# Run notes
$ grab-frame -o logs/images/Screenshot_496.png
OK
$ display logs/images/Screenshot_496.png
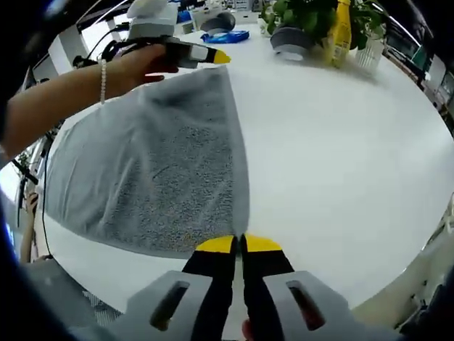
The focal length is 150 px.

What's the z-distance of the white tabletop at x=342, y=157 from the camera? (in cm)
Roughly 14.1 cm.
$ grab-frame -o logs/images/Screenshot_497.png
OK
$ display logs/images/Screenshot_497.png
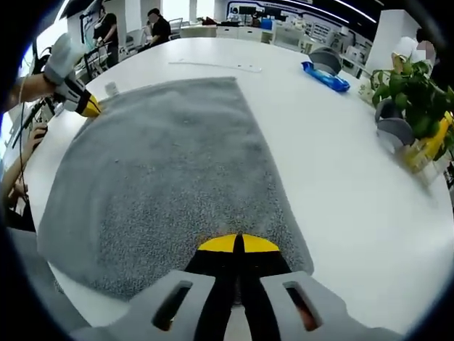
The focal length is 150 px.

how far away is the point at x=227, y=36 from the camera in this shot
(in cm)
Roughly 186.7 cm.
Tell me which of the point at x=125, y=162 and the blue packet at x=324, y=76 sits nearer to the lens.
The point at x=125, y=162.
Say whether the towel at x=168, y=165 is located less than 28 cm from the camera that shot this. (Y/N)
Y.
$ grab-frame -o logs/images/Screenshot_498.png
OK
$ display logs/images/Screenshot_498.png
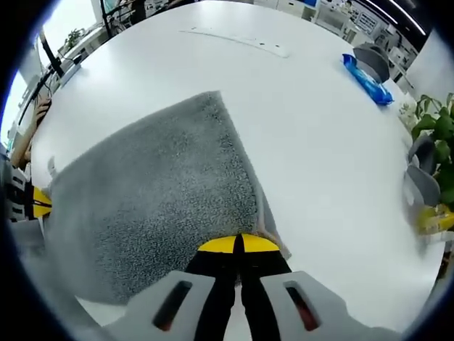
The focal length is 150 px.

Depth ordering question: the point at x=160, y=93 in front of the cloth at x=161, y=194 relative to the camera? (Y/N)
N.
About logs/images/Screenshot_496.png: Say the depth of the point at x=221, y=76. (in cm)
Roughly 25.0 cm.
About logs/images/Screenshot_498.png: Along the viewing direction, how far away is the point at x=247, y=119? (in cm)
Roughly 16.2 cm.
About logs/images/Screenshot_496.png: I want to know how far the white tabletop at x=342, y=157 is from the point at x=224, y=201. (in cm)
Roughly 14.3 cm.
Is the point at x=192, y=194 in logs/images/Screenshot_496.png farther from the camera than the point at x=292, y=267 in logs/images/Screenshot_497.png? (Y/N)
Y.
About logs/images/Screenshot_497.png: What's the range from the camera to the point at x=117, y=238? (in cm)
Roughly 10.5 cm.
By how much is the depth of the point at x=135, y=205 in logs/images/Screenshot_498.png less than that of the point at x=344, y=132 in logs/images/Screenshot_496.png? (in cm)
3.7 cm.
